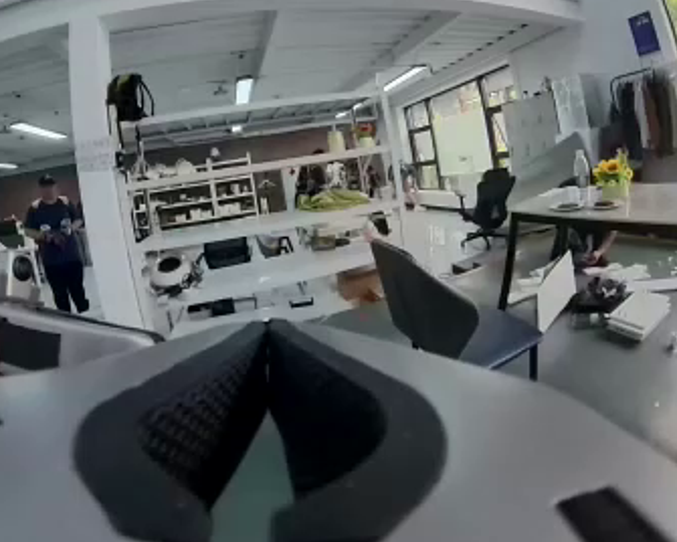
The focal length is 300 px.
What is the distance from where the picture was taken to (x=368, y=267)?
9.324 ft

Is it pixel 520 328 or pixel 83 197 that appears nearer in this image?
pixel 520 328

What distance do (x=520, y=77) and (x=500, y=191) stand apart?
217.3cm

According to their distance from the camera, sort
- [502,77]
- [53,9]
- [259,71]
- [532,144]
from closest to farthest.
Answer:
1. [53,9]
2. [259,71]
3. [532,144]
4. [502,77]

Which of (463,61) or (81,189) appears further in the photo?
(463,61)

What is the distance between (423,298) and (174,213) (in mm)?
6721

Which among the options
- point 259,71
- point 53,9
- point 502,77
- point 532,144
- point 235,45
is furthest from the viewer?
point 502,77

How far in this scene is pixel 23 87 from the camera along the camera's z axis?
1926mm

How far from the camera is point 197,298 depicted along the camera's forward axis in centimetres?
213.6

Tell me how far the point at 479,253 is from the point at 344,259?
2.21 m

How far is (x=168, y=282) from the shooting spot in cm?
204.3

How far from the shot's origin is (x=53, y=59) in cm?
168.3

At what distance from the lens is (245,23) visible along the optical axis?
219.1cm

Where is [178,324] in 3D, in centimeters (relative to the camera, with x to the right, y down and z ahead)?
(-142.1, 56.1, 263.6)

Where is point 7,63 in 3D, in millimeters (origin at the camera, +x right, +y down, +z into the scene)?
(-3250, -1806, 1389)

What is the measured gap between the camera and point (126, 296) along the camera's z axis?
5.991 feet

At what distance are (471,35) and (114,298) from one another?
17.983ft

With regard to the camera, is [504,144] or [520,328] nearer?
[520,328]

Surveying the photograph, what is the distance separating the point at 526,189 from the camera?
13.564 feet

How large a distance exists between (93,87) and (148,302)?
1.58m

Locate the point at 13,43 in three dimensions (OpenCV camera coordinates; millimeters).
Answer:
(-2331, -1475, 970)

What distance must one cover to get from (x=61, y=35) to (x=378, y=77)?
2533 mm

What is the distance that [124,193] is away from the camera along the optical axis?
1699 millimetres
